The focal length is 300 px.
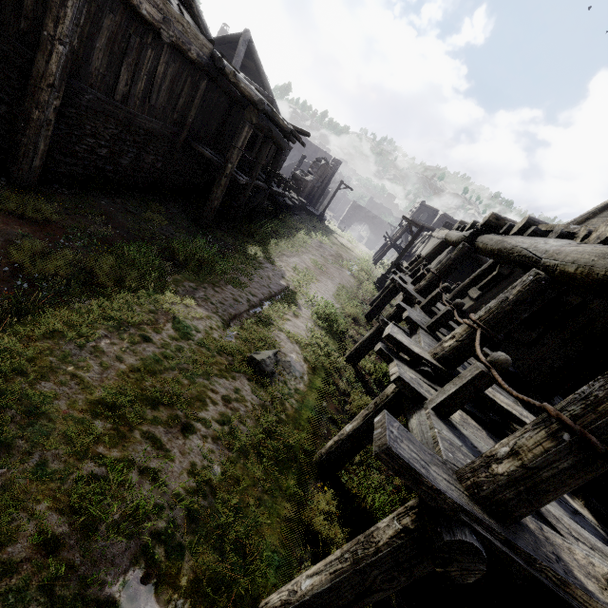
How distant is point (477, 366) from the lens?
10.5 feet

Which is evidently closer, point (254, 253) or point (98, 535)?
point (98, 535)

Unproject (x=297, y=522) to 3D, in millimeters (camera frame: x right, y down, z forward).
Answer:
(-90, 3163, 4410)

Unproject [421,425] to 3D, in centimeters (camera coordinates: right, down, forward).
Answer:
(120, 124, 311)

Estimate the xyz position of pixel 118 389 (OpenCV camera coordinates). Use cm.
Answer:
(-260, 119, 425)

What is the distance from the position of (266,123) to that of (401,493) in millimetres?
12528

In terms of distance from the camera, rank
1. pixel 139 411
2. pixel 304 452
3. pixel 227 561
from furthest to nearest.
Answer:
1. pixel 304 452
2. pixel 139 411
3. pixel 227 561

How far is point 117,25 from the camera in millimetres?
7273

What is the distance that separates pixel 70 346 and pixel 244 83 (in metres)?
10.3

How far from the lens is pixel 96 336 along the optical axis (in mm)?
4637

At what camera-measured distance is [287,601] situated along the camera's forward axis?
2.89m

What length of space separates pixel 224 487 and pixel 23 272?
4.92m

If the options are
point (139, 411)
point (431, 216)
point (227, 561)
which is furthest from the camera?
point (431, 216)

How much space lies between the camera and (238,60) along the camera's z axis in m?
16.5

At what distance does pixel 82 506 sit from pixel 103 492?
0.65 feet

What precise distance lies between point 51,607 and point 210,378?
3221mm

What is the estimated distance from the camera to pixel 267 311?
877 cm

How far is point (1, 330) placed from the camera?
4.07m

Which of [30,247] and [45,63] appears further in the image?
[45,63]

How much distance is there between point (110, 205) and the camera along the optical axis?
8.88 m

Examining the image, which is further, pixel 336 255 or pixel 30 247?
pixel 336 255

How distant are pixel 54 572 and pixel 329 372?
6446mm

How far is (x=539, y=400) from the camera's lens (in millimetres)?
5371
